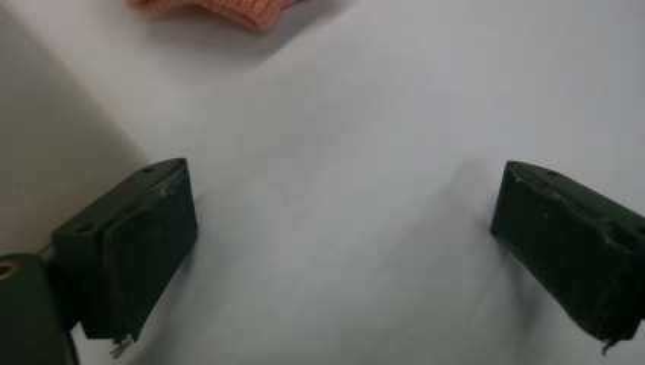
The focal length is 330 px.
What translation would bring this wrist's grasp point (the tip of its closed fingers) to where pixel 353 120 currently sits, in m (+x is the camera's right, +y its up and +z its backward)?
(0.001, 0.028, -0.001)

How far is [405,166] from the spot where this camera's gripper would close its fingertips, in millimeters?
21

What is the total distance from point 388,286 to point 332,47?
9.0 centimetres

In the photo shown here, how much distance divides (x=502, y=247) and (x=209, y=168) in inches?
3.66

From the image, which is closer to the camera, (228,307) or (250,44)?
(228,307)

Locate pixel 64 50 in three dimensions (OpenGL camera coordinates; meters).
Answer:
(-0.096, 0.049, -0.122)

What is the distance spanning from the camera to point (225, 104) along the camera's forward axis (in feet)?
0.376

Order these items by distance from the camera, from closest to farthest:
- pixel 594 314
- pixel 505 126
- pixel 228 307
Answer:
1. pixel 594 314
2. pixel 228 307
3. pixel 505 126

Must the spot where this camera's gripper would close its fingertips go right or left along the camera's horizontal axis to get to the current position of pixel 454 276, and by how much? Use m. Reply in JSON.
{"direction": "right", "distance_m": 0.027}

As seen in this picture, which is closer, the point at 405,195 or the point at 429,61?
the point at 405,195

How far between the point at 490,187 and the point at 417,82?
4.6 centimetres

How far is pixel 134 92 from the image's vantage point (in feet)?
0.379

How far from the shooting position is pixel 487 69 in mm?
126

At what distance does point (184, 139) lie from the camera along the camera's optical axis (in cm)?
10.8

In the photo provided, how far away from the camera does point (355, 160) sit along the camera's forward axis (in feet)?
0.353

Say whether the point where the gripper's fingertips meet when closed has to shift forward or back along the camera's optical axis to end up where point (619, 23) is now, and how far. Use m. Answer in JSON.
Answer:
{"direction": "forward", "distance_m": 0.026}

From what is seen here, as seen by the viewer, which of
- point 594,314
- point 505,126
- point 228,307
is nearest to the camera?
point 594,314

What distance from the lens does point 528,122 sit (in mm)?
116

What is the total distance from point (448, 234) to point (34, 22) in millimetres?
172

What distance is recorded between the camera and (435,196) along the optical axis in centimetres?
10.3

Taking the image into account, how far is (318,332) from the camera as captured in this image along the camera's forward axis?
0.281ft

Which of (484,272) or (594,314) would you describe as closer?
(594,314)

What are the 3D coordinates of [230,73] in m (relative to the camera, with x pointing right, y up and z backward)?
(-0.033, 0.040, -0.121)

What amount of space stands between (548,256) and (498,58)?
8.9cm

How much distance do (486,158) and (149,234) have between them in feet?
0.332

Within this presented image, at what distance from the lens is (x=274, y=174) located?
0.343ft

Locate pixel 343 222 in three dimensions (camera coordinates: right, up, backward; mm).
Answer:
(7, -12, -99)
